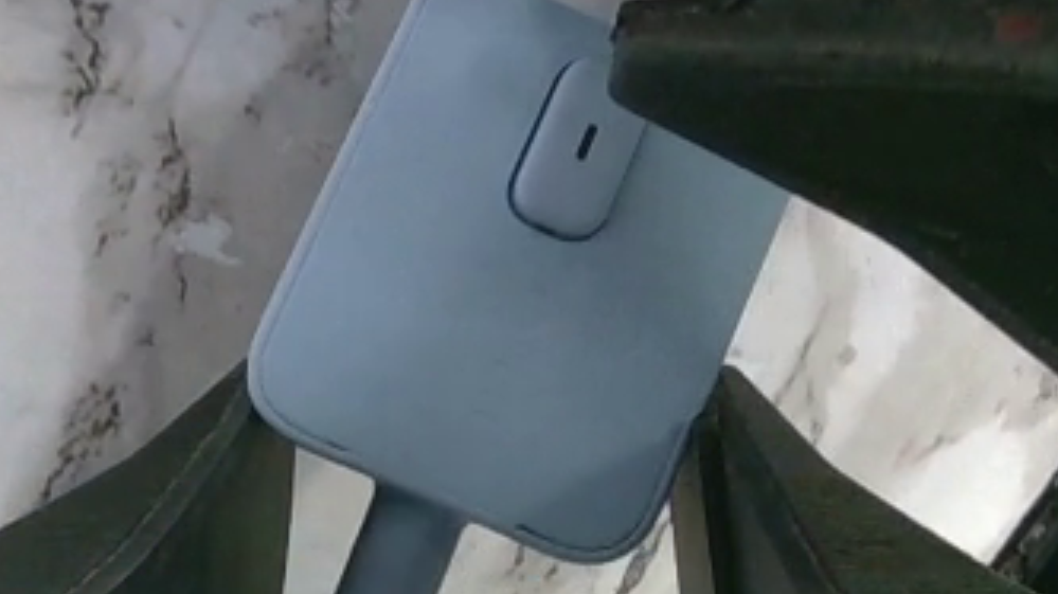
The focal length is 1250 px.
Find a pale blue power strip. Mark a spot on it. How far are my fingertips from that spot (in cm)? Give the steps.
Where the fingertips would meet: at (494, 392), depth ~ 14.9 cm
Pale blue power strip: at (522, 268), depth ~ 12.2 cm
Ahead = object depth - fingertip depth = 12.2 - 14.9 = -2.7 cm
Right of the fingertips ~ 0.4 cm
Down from the fingertips ~ -1.6 cm
Total distance = sqrt(ahead**2 + right**2 + down**2) = sqrt((-2.7)**2 + 0.4**2 + (-1.6)**2) = 3.2 cm
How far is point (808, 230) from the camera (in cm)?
21.5
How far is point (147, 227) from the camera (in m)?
0.16
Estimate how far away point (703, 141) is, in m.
0.11
